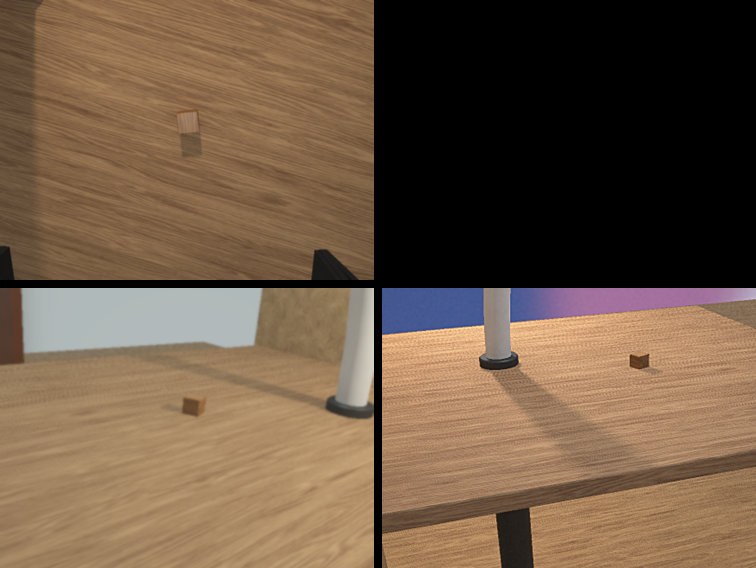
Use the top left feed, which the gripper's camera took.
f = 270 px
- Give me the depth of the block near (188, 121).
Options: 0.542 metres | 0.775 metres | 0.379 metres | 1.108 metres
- 0.379 metres
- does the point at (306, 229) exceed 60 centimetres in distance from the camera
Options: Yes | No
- No
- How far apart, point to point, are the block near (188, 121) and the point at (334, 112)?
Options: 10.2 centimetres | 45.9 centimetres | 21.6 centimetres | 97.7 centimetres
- 21.6 centimetres
